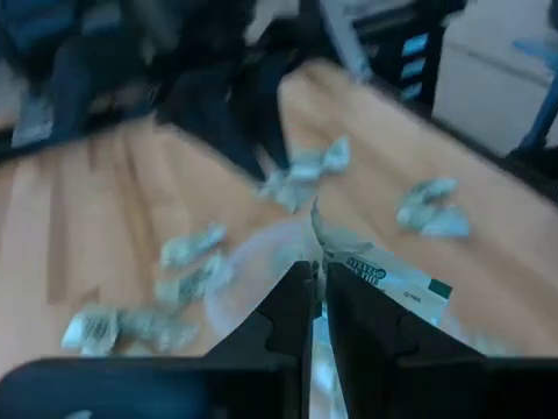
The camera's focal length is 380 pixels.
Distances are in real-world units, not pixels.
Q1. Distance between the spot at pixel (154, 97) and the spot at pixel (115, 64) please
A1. approx 3.8cm

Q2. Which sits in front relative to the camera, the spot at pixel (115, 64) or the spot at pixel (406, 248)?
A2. The spot at pixel (115, 64) is nearer the lens.

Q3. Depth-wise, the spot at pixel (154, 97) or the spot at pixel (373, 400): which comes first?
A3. The spot at pixel (373, 400).

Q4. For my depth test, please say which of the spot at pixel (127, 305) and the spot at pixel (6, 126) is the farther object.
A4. The spot at pixel (6, 126) is farther.

